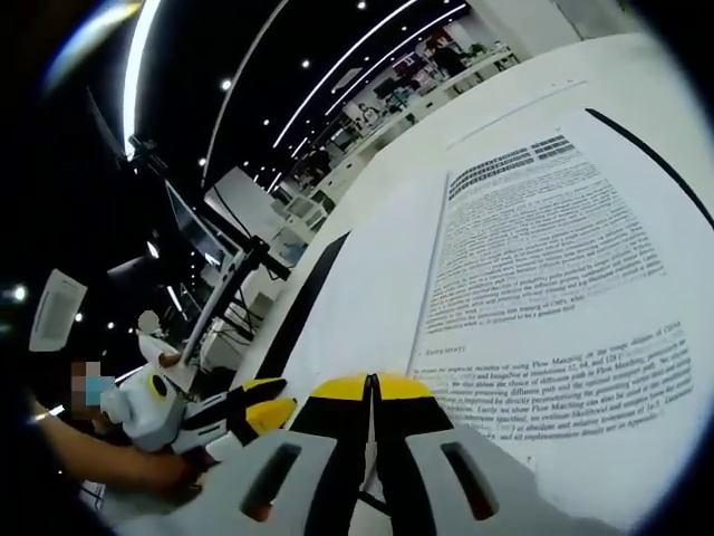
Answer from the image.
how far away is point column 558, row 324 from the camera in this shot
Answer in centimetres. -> 7
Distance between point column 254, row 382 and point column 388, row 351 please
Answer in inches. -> 7
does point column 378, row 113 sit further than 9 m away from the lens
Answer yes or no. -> No
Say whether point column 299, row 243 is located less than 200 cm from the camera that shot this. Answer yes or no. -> No
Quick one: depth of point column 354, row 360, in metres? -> 0.16
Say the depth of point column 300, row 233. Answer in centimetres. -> 351
